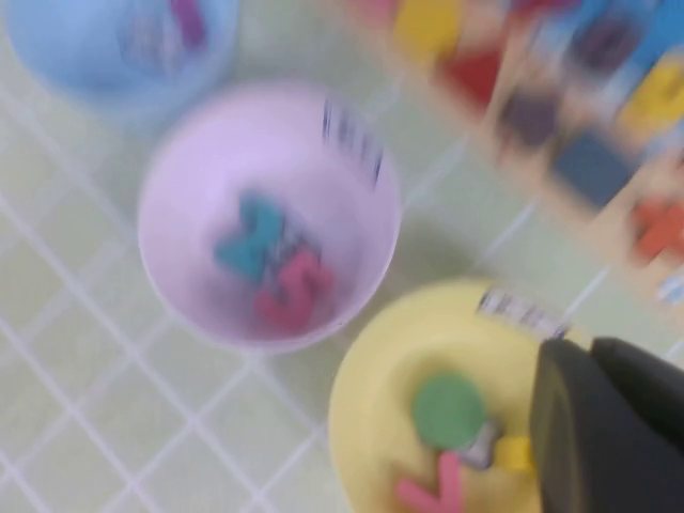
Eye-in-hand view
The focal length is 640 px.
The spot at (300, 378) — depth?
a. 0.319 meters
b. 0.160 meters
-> a.
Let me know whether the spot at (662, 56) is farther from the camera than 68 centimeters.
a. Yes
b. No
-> b.
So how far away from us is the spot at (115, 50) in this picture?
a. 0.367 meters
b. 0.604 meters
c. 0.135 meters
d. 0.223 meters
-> a.
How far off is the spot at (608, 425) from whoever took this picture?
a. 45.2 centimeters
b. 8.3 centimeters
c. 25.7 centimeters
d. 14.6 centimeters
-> b.
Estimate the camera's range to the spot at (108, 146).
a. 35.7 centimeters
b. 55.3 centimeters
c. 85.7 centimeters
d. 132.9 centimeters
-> a.
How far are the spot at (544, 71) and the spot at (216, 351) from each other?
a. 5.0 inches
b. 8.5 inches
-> b.
